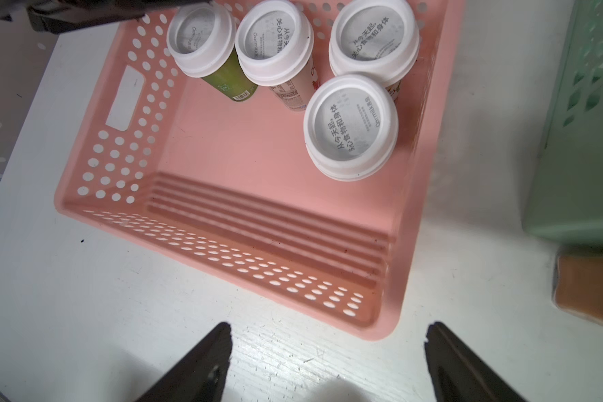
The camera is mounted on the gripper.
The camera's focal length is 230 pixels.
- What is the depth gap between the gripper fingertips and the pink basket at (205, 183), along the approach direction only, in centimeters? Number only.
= 20
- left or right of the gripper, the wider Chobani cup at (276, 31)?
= left
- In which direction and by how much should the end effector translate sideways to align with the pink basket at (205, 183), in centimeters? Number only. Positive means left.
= 15
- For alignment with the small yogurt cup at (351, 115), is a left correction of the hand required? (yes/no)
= No
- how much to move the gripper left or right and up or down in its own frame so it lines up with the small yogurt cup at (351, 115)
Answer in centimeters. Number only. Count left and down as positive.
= (-2, -7)
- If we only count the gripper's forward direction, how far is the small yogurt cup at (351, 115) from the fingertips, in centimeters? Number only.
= 11
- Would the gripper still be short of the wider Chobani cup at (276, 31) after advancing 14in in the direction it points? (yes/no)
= No
